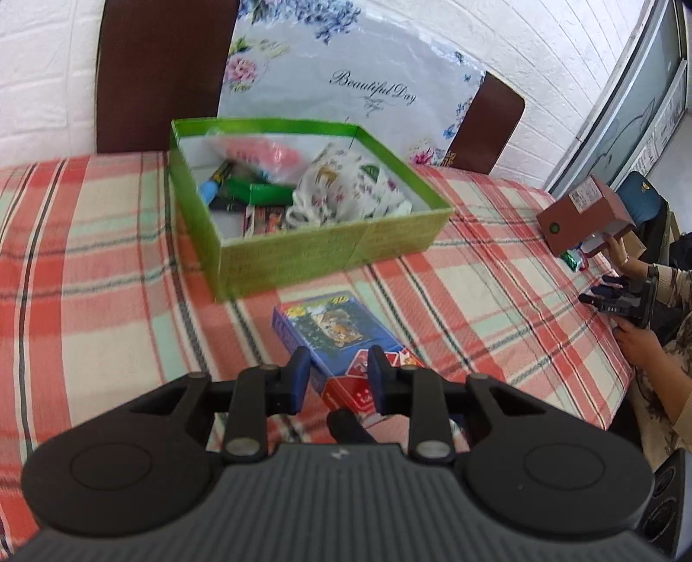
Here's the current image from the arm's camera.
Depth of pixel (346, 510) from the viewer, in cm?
4 cm
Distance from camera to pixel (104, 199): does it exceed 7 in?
yes
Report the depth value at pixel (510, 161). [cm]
77 cm
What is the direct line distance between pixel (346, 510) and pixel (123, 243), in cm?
29 cm
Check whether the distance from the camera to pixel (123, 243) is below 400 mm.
yes
